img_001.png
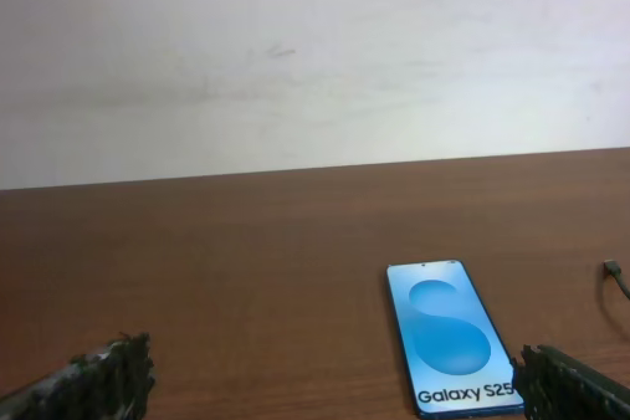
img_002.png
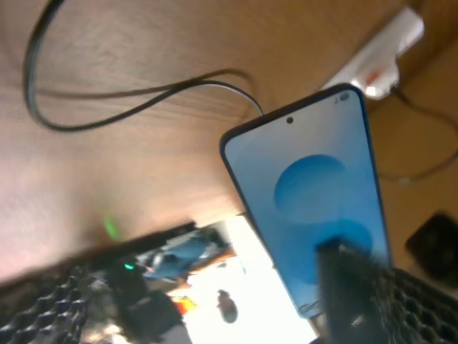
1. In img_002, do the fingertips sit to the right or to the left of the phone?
left
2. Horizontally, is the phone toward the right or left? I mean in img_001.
right
